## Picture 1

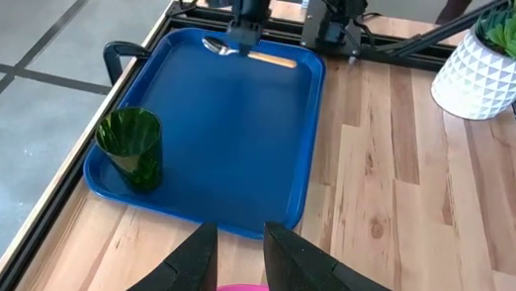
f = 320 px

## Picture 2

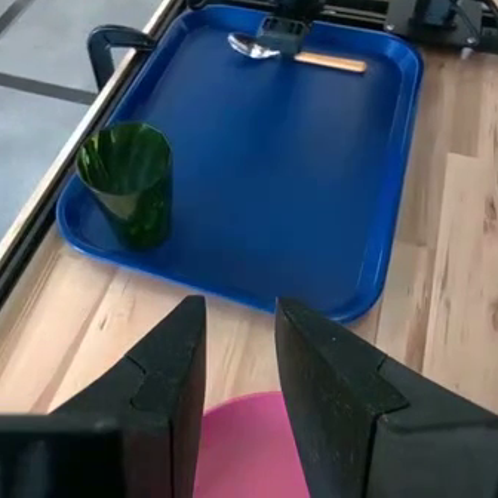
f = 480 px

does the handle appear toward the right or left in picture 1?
left
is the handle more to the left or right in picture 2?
left
